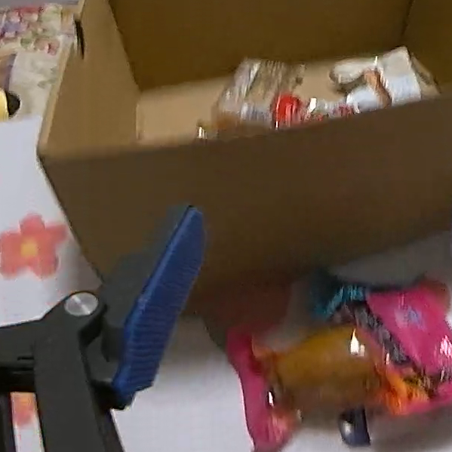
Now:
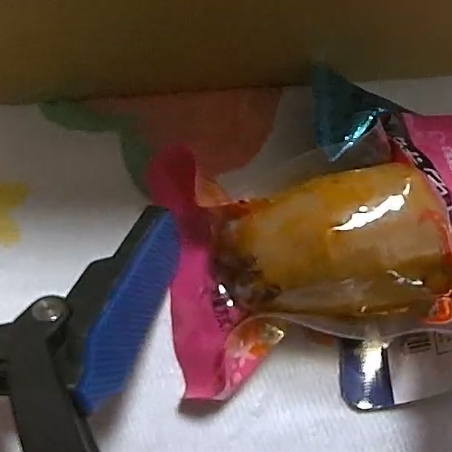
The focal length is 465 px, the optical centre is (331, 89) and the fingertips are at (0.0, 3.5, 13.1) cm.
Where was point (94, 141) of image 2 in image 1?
[188, 322]
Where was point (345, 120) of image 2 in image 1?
[328, 299]
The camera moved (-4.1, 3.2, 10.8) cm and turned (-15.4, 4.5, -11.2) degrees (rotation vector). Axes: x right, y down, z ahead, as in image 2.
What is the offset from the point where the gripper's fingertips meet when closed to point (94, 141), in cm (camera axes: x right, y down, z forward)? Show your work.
In image 1: (188, 322)
Lens distortion: too large to triangulate
Depth ≈ 12.9 cm
Right of the camera ≈ -7.3 cm
Down from the camera ≈ 1.6 cm
Offset = (right, down, depth) - fingertips = (-7.3, 1.6, 12.9) - (0.0, 3.5, 13.1) = (-7.3, -1.9, -0.2) cm
Is that point where the fingertips would close? no
